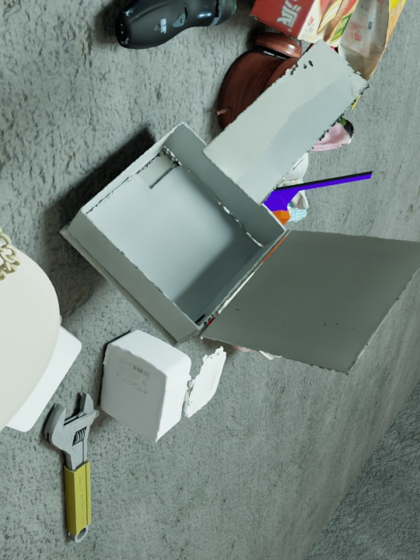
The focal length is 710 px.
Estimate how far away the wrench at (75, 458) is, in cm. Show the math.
Edges: (82, 392), (73, 540)
Physical size parallel to the image plane: about 18.6 cm
Apparent size = sqrt((82 - 73)^2 + (540 - 392)^2) = 148 px
Distance = focal length * physical size / apparent size = 710 * 18.6 / 148 = 89.2 cm
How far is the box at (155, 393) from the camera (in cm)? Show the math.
Edges: (100, 385), (218, 385)
Physical size parallel to the image plane: about 14.6 cm
Apparent size = 218 - 100 = 118 px
Distance = focal length * physical size / apparent size = 710 * 14.6 / 118 = 87.8 cm
